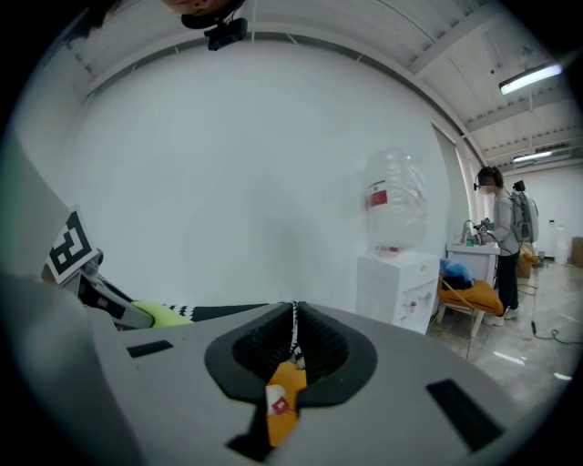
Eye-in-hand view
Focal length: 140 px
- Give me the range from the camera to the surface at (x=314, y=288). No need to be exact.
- About 66 centimeters
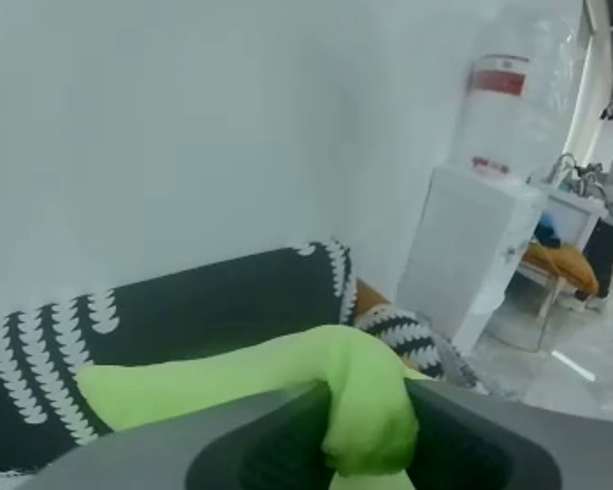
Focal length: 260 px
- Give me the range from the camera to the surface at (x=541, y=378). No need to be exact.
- About 94 centimeters
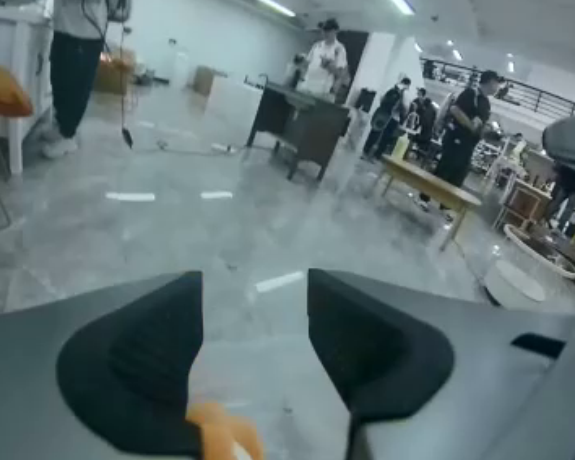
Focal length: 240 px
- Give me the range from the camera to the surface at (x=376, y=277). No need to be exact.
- About 146 centimeters
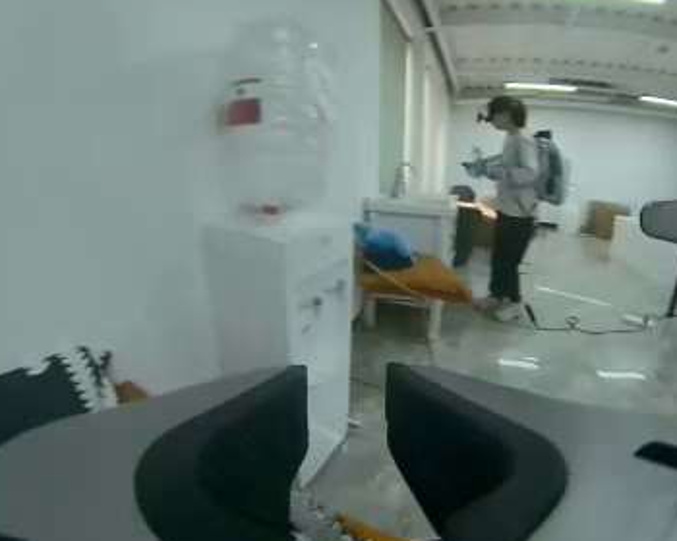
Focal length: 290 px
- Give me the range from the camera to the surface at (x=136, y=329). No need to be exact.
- About 62 centimeters
